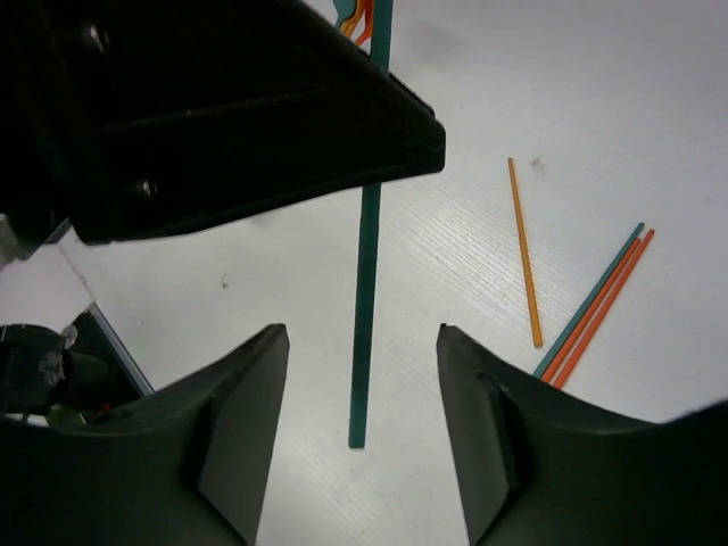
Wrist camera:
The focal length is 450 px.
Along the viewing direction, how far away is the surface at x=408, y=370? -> The surface at x=408, y=370 sits about 16 in away.
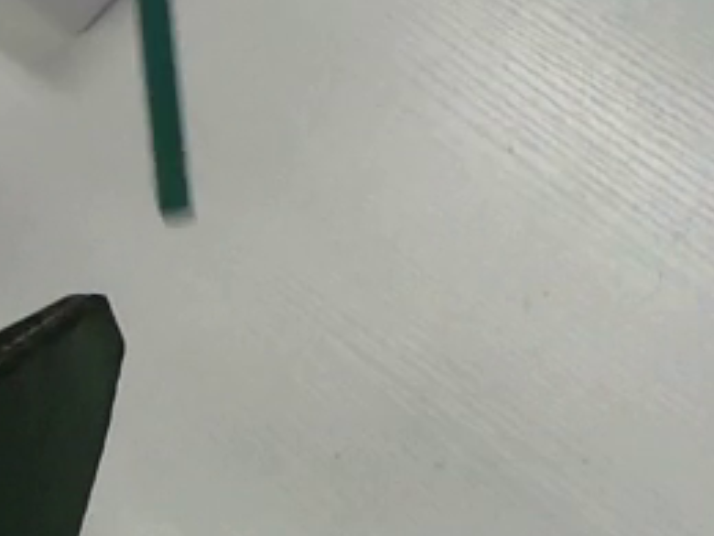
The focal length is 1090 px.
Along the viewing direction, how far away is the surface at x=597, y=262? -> The surface at x=597, y=262 sits about 16 in away.
